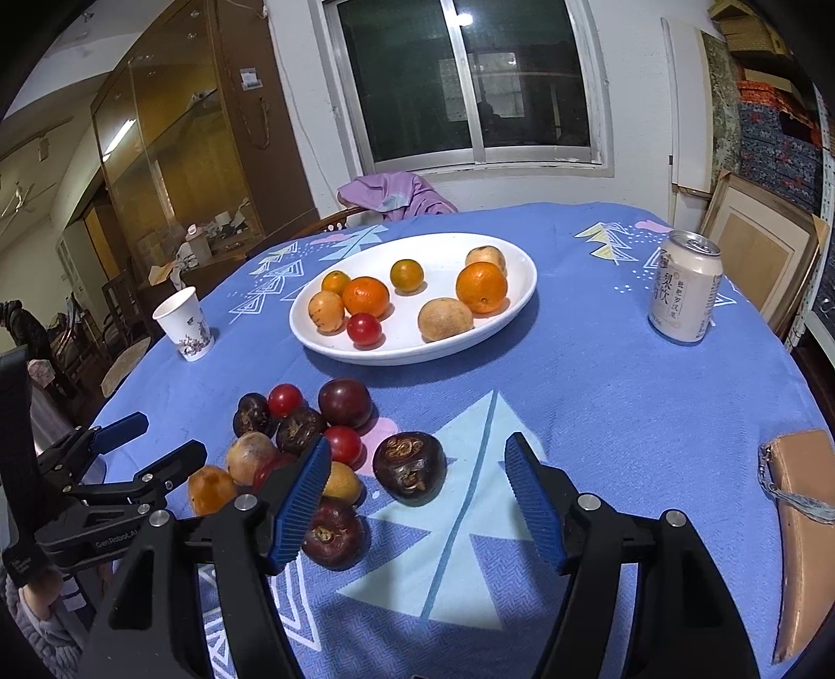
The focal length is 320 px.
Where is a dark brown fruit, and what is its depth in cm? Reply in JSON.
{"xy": [410, 463], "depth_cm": 17.5}
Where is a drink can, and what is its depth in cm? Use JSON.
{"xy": [688, 277], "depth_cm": 18.6}
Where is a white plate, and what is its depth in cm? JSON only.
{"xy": [442, 253], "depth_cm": 40.5}
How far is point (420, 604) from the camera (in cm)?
12.9
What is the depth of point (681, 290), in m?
0.197
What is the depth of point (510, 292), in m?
0.311
